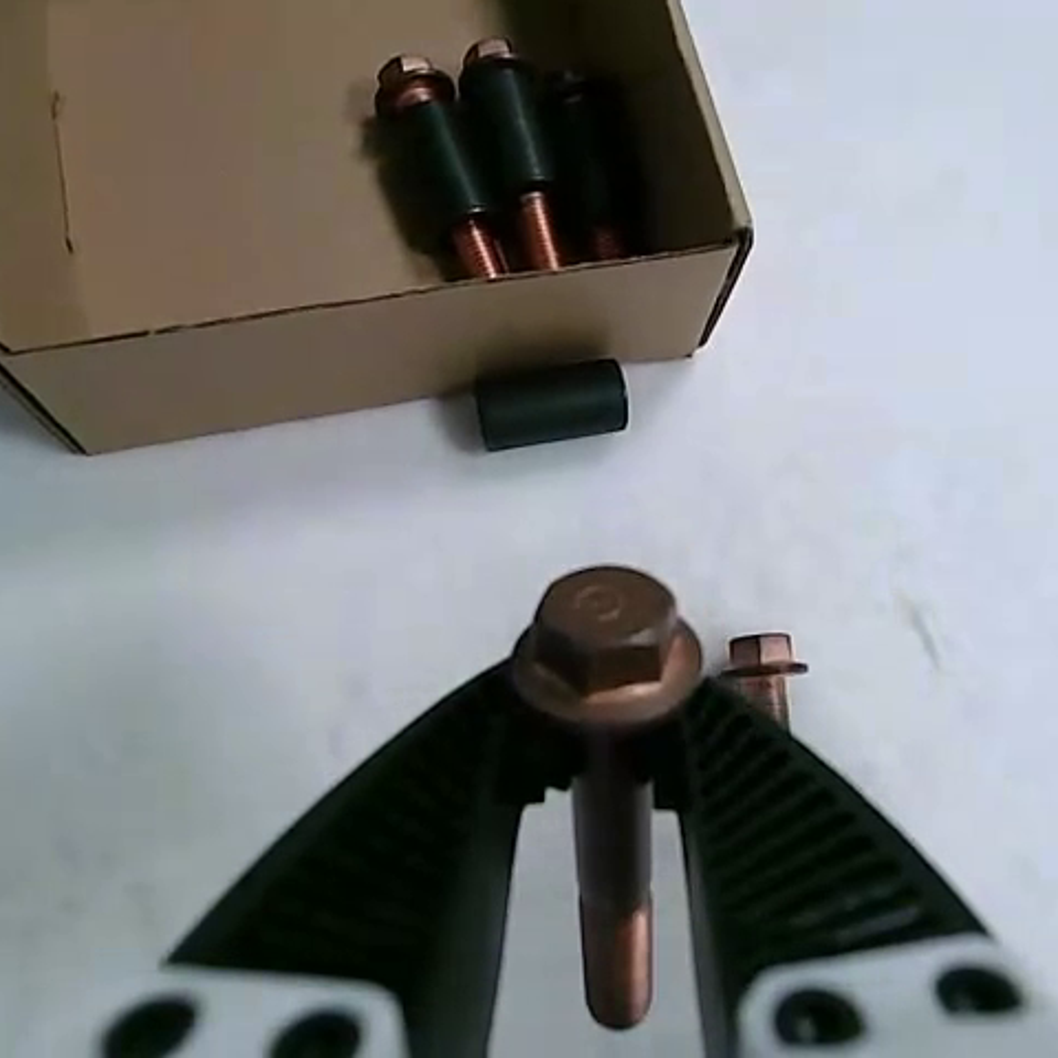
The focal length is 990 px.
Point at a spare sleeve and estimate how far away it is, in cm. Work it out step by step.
Location: (554, 406)
Opposite edges: (476, 416), (626, 392)
Size in pixels = √((626 - 476)² + (416 - 392)²) = 152 px
Physical size ≈ 4.4 cm
Depth = focal length × physical size / size in pixels = 990 × 4.4 / 152 = 28.7 cm
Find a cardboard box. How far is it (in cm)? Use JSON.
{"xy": [364, 355], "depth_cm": 26.7}
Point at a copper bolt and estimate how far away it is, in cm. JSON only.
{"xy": [605, 792], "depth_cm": 12.3}
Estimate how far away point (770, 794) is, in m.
0.102
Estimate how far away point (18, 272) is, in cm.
26.3
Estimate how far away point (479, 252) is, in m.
0.311
